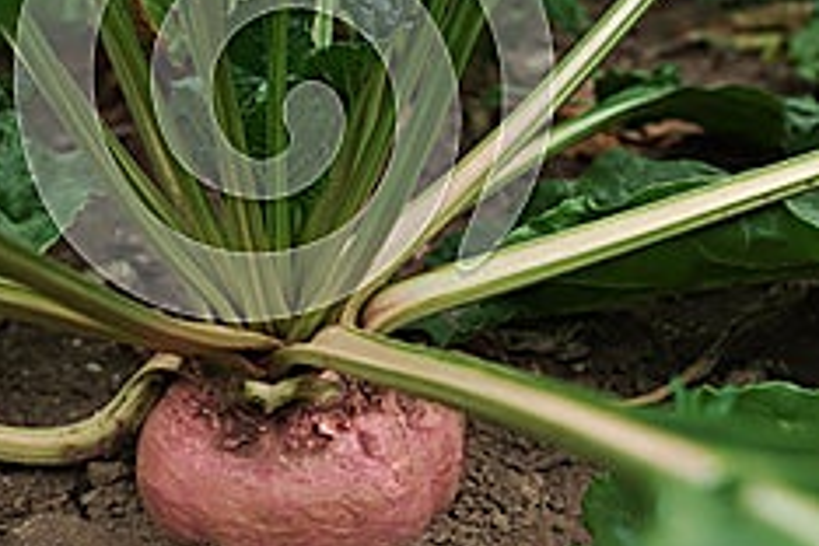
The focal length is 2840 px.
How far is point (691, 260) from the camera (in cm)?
99.6
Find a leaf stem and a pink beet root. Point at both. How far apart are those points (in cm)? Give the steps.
Leaf stem: at (1, 435), depth ≈ 99.6 cm
Pink beet root: at (299, 481), depth ≈ 94.3 cm
Difference across the image ≈ 10.4 cm
Depth difference = 99.6 - 94.3 = 5.3 cm
Straight-line distance = sqrt(difference across the image^2 + depth difference^2) = sqrt(10.4^2 + 5.3^2) = 11.7 cm
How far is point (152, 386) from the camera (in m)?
1.00
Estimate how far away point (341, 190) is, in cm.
96.4
